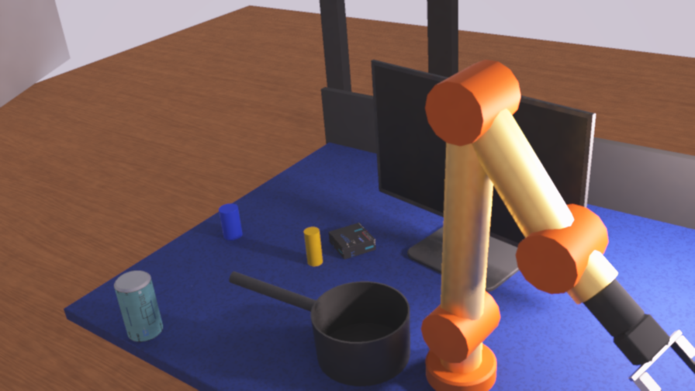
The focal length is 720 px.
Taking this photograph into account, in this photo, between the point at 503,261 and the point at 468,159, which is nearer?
the point at 468,159

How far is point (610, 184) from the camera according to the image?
1615 mm

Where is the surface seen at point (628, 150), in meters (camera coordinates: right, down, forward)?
(0.606, -0.096, 1.557)

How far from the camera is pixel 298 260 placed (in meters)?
1.56

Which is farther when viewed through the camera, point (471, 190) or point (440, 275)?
point (440, 275)

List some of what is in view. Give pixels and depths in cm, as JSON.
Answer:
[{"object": "pot", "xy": [352, 323], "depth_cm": 134.6}, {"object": "can", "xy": [138, 306], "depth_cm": 131.1}, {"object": "cylinder", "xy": [312, 246], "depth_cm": 150.7}, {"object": "box", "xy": [351, 240], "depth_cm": 155.6}]

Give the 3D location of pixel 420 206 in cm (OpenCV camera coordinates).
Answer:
(15.8, 2.4, 156.0)

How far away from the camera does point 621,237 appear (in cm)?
154.2

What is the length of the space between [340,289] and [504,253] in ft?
1.30

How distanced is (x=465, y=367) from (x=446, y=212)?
28.2 centimetres

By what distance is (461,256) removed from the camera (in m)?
1.06

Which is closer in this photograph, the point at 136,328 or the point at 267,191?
the point at 136,328

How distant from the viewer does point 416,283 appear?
1.45 metres

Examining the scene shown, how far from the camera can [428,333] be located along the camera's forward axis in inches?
45.22

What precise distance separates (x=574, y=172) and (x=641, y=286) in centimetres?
31.6

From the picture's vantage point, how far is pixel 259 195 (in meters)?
1.83

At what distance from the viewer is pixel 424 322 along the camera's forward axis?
1.14m

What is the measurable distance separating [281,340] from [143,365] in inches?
61.22
